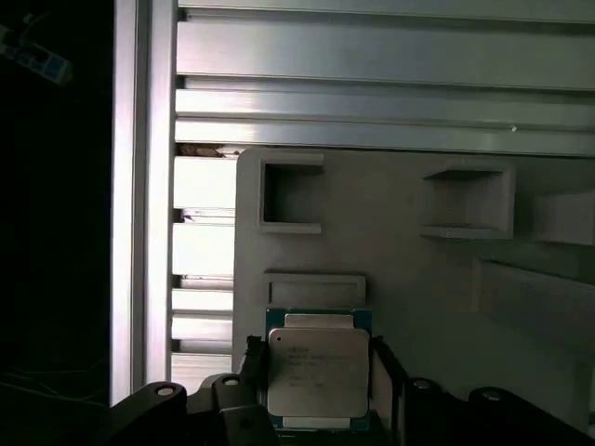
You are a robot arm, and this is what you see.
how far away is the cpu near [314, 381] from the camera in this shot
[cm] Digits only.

15.2

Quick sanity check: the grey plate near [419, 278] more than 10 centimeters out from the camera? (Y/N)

Y

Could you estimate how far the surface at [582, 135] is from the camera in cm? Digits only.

22.1

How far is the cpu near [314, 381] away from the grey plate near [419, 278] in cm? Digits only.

9.8

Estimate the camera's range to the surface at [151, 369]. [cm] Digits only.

22.4

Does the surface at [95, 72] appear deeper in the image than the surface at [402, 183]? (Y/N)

Y

